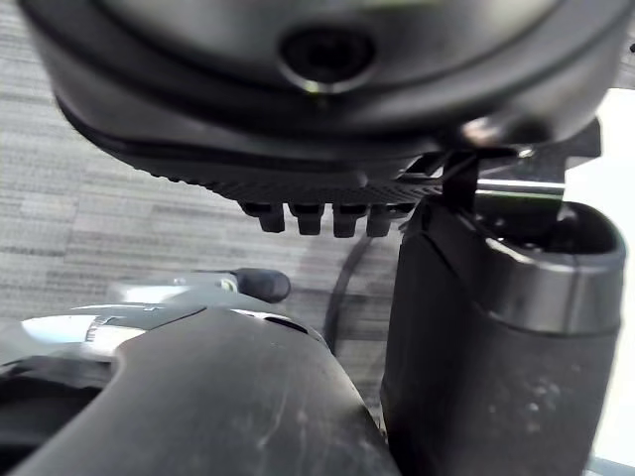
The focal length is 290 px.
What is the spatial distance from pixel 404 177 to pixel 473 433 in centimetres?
5.2

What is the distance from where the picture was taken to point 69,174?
0.532m

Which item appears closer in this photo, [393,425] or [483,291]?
[483,291]

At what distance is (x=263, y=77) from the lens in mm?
43

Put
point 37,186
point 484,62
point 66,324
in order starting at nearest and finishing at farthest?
1. point 484,62
2. point 66,324
3. point 37,186

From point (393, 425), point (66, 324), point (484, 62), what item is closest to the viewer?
point (484, 62)

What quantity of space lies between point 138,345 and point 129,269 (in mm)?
556

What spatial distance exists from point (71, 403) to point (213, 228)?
1.754 ft

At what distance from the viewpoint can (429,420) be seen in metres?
0.056

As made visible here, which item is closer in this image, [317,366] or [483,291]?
[483,291]

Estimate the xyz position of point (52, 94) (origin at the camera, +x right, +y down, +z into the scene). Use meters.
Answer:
(-0.511, -0.292, 0.534)

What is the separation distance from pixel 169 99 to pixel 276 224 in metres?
0.080

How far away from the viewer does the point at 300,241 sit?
23.98 inches

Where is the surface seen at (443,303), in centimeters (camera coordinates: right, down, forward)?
(2.1, 0.9, 5.5)

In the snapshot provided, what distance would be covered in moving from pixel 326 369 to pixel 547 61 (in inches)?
3.18

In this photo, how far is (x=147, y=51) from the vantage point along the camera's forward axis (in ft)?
0.131

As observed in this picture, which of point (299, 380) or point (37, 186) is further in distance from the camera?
point (37, 186)

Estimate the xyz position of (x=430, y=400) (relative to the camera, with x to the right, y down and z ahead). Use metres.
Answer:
(0.019, 0.027, 0.056)

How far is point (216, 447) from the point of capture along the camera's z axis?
0.047 meters

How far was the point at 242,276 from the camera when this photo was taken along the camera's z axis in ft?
1.878

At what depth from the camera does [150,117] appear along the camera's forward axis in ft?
0.160

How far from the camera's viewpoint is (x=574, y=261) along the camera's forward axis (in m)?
0.041

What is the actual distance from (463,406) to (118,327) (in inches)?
4.72
